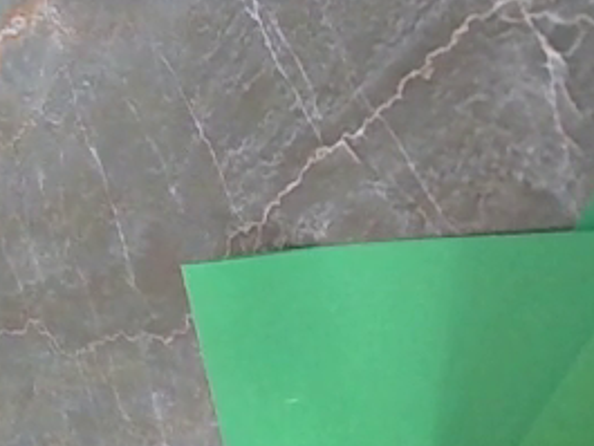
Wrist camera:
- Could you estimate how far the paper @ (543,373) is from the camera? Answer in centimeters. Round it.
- 8 cm
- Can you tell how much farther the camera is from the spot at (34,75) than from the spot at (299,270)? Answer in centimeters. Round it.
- 4 cm
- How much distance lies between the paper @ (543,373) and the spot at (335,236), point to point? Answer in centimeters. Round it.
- 3 cm
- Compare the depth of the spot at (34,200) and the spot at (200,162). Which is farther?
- The spot at (34,200)
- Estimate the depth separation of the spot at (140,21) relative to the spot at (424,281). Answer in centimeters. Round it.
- 3 cm
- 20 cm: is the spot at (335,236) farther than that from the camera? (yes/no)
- No
